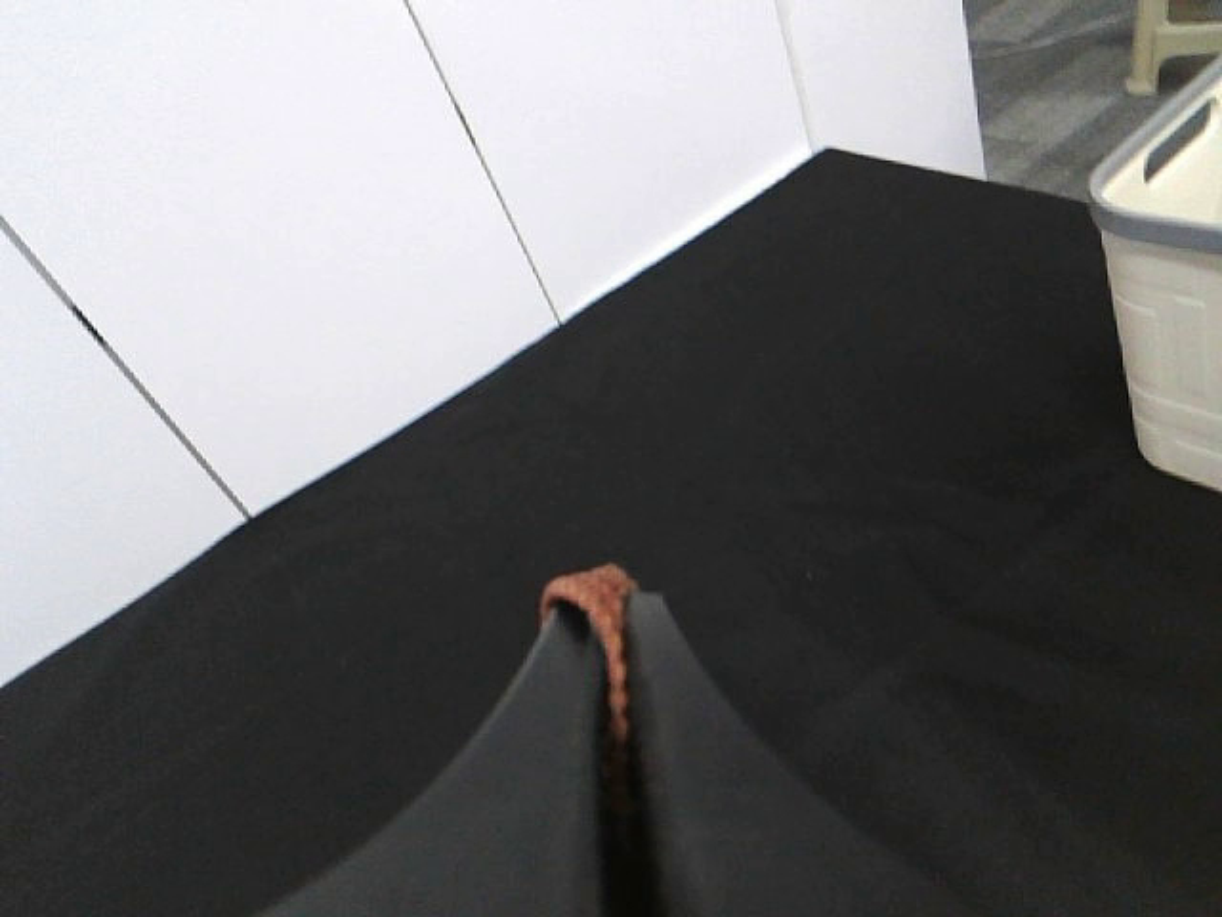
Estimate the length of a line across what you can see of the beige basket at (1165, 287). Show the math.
Actual size ≈ 22.8 cm
Opposite edges: (1155, 115), (1155, 465)
Size in the image = 465 − 115 = 350 px
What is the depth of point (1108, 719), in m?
0.529
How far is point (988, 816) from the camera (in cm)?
51.3
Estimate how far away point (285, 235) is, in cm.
90.8
